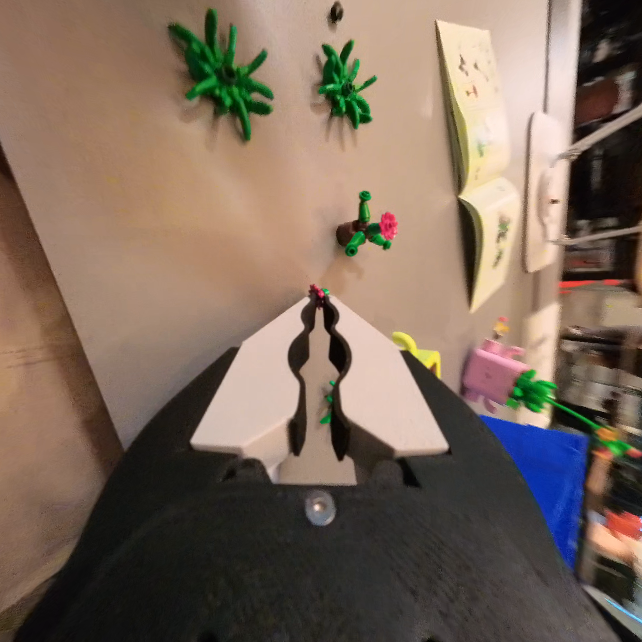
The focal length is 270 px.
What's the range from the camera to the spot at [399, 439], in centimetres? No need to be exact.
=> 7 centimetres
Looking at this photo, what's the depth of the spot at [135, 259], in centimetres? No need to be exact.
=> 11 centimetres
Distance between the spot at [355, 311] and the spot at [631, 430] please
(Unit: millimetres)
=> 5114 millimetres
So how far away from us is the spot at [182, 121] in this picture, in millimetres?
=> 118 millimetres
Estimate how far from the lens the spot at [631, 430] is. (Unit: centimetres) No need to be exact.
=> 333 centimetres
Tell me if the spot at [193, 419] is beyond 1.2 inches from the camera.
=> yes
